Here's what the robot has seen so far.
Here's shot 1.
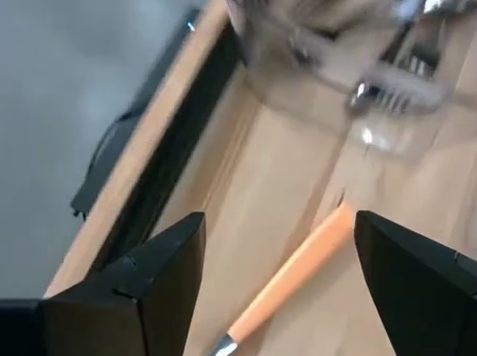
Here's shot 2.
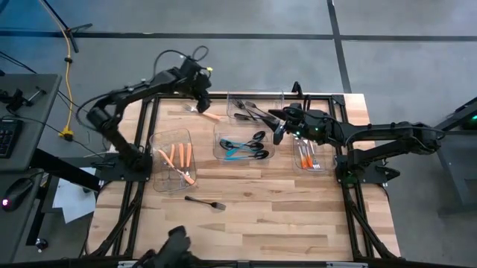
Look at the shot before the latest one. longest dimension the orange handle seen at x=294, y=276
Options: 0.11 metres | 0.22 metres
0.11 metres
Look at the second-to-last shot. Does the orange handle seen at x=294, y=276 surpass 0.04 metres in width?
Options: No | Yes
No
